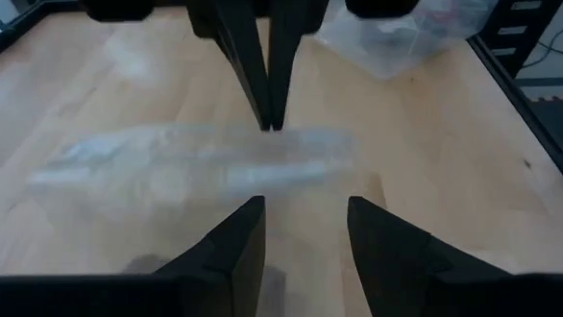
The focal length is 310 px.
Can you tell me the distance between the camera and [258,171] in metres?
0.302

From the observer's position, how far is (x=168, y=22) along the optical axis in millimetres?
535

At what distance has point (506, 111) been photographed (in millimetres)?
336

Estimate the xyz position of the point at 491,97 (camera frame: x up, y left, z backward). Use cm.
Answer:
(7.0, -24.0, -35.4)

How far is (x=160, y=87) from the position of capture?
0.405 metres

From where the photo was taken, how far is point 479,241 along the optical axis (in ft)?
0.792

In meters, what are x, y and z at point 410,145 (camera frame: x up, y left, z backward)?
(0.013, -0.130, -0.312)

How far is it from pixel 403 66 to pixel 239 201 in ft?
0.891

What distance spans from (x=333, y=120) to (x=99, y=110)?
0.285m

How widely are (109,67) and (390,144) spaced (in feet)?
1.318

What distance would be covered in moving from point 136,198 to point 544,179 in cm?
37.1

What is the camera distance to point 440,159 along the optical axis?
29.7cm

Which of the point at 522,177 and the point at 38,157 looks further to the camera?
the point at 38,157

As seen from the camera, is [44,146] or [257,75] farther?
[44,146]

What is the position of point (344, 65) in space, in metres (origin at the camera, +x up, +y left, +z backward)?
(0.123, -0.084, -0.413)

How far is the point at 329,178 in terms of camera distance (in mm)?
291

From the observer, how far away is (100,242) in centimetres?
26.0

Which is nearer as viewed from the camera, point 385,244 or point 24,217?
point 385,244

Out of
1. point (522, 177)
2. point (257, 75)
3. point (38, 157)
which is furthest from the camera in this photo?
point (38, 157)

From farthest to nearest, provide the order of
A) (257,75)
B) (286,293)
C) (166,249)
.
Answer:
(166,249), (286,293), (257,75)

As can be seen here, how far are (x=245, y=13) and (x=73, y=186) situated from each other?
0.881 ft

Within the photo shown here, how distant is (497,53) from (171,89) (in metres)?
0.615

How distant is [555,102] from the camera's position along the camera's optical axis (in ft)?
4.693
